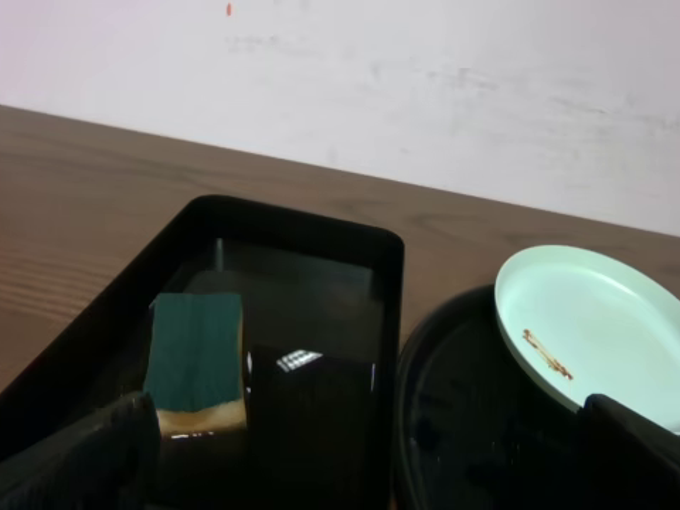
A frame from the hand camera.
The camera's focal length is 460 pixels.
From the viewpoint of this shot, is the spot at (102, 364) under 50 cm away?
Yes
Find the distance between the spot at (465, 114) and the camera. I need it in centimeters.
54.4 cm
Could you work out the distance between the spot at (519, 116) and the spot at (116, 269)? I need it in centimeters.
46.0 cm
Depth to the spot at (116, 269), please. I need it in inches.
14.7 in
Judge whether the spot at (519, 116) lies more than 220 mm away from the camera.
Yes
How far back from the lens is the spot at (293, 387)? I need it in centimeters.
29.8 cm
